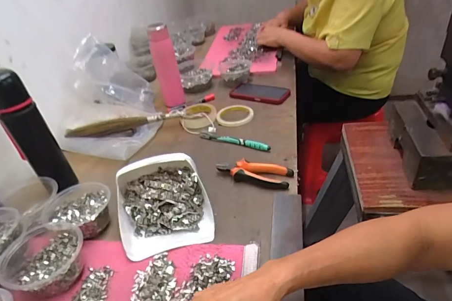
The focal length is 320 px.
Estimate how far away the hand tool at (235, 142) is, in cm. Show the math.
Opposite edges: (199, 133), (270, 148)
Physical span across the view: about 16.9 cm
Span in pixels = sqrt((270 - 199)^2 + (148 - 133)^2) = 73 px
Distance = focal length * physical span / span in pixels = 320 * 16.9 / 73 = 74.1 cm
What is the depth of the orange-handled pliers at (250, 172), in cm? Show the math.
Opposite edges: (216, 168), (288, 183)
Physical span across the view: about 14.7 cm
Span in pixels = sqrt((288 - 216)^2 + (183 - 168)^2) = 74 px
Distance = focal length * physical span / span in pixels = 320 * 14.7 / 74 = 63.6 cm
